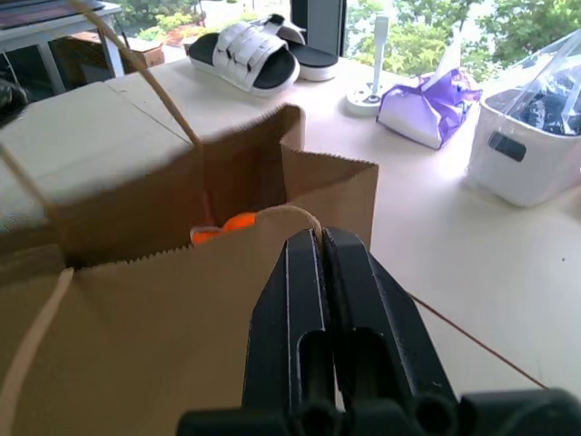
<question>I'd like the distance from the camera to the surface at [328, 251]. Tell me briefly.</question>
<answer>Around 8.2 centimeters.</answer>
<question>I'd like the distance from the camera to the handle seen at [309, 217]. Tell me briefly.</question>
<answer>Around 11.3 centimeters.</answer>
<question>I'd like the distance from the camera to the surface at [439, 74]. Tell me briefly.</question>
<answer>Around 44.3 centimeters.</answer>
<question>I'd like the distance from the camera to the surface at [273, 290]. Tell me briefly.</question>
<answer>Around 7.1 centimeters.</answer>
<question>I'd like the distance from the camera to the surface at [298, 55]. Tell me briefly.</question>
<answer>Around 62.7 centimeters.</answer>
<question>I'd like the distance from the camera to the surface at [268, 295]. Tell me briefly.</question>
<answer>Around 7.0 centimeters.</answer>
